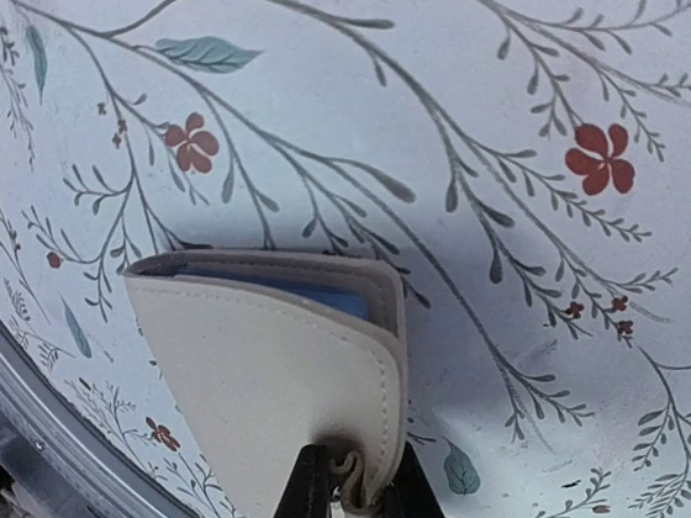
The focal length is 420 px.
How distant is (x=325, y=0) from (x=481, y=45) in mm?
31

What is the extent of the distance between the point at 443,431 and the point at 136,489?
21.5 cm

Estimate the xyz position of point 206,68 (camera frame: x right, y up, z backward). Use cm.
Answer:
(-3.1, 4.2, -8.3)

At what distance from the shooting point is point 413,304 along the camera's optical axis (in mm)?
91

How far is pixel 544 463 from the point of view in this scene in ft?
0.327

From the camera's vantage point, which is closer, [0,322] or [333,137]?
[333,137]

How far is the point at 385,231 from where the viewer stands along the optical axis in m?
0.086

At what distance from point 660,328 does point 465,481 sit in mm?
72

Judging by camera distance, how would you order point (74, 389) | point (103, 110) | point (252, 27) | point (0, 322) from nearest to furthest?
1. point (252, 27)
2. point (103, 110)
3. point (74, 389)
4. point (0, 322)

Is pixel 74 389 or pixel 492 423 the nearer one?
pixel 492 423

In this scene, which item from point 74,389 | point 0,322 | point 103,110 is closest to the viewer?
point 103,110

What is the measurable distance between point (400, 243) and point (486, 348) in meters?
0.031

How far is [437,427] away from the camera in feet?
0.345

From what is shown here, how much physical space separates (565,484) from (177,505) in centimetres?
21.5

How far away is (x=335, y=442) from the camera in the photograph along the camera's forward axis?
0.084 metres

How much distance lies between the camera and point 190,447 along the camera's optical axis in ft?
0.508

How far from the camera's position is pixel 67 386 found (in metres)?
0.180

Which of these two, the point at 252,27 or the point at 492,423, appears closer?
the point at 252,27

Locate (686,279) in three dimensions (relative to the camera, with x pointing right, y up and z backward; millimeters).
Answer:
(71, -5, -68)

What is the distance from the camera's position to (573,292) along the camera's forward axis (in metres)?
0.078

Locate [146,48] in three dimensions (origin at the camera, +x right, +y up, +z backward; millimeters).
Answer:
(-49, 51, -85)

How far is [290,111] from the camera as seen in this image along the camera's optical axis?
82mm

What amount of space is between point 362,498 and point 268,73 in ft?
0.286
